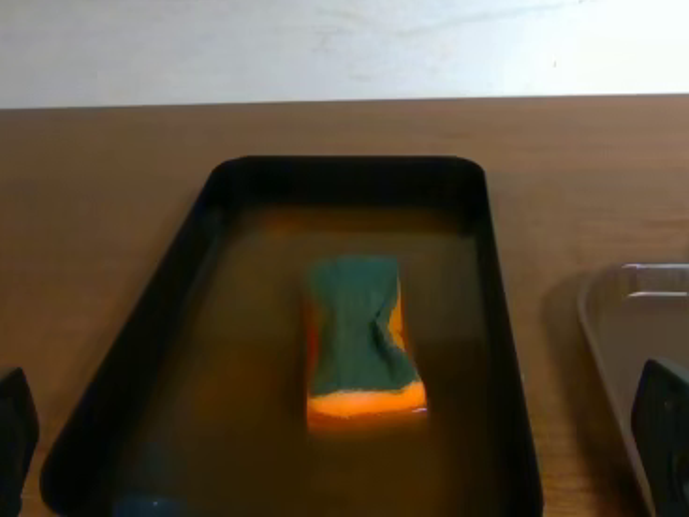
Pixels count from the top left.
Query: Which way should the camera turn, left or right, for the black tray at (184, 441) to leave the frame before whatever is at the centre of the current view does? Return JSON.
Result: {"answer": "right"}
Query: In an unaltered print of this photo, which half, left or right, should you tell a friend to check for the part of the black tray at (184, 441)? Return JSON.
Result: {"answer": "left"}
